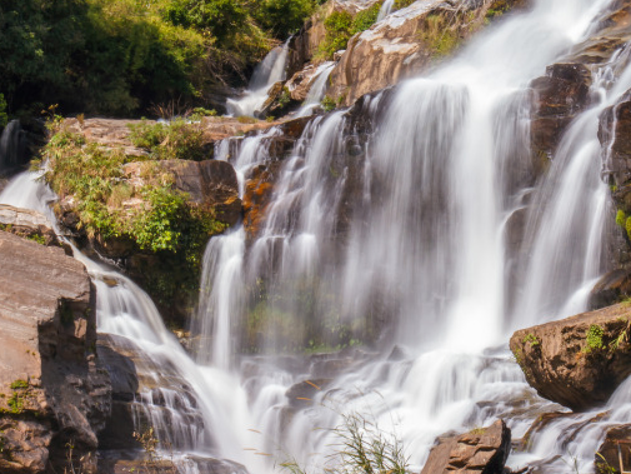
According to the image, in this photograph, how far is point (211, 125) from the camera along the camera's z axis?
2201 cm

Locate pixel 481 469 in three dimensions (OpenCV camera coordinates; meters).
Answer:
(1.73, 2.41, 9.18)

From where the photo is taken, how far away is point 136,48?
1077 inches

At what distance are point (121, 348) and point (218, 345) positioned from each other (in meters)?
2.79

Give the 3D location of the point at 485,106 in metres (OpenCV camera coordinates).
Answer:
(3.44, -2.64, 17.46)

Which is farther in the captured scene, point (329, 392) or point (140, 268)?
point (140, 268)

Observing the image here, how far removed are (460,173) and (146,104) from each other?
552 inches

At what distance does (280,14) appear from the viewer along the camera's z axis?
3427cm

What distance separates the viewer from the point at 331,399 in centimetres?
1414

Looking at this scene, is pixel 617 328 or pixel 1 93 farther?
pixel 1 93

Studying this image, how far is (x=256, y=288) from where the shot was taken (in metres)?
18.0

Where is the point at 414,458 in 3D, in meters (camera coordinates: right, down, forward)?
(1.32, 2.90, 11.74)

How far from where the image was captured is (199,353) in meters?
17.4

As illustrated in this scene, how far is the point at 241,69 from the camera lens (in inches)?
1253

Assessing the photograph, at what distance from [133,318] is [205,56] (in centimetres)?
1534

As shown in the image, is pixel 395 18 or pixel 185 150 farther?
pixel 395 18

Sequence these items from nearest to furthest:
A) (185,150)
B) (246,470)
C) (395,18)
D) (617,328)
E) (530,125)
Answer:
(617,328), (246,470), (530,125), (185,150), (395,18)

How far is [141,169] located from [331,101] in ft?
28.5

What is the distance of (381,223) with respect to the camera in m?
18.0

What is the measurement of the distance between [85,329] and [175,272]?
5.46 metres

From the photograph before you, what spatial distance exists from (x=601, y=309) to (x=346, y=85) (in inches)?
605

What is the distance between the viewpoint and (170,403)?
45.9 feet

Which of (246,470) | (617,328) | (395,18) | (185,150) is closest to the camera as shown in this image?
(617,328)
